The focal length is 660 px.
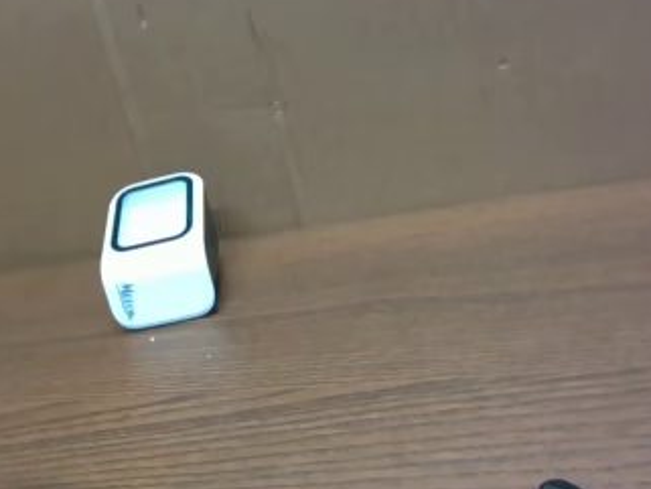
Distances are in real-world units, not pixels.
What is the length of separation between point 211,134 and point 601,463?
0.436 meters

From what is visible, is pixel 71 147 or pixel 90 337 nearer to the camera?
pixel 90 337

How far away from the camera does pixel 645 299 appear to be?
0.441m

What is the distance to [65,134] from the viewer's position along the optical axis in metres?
0.649

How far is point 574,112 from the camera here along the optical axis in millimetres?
580

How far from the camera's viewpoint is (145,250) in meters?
0.517

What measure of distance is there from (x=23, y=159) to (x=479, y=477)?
0.561 m

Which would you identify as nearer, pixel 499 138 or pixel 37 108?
pixel 499 138

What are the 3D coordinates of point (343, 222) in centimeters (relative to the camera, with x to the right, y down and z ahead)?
(1.5, -2.1, 64.3)

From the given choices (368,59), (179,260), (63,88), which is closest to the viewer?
(179,260)

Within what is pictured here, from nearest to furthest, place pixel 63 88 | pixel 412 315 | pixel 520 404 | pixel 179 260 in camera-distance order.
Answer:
pixel 520 404, pixel 412 315, pixel 179 260, pixel 63 88

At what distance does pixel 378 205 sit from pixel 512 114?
13.8 centimetres

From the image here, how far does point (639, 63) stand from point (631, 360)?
0.272 m

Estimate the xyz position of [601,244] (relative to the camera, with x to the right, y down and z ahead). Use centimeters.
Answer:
(19.5, 0.1, 51.1)

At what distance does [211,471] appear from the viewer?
0.365 m

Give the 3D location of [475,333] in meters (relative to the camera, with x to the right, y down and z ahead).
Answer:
(0.093, 0.057, 0.440)

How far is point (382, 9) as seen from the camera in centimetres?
56.1

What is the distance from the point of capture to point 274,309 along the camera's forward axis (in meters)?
0.517

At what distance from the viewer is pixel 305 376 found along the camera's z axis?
0.431m

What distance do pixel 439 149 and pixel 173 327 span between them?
0.280m

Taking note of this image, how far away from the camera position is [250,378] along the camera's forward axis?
1.443ft

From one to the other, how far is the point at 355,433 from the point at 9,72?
50.5cm

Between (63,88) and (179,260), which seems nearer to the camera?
(179,260)
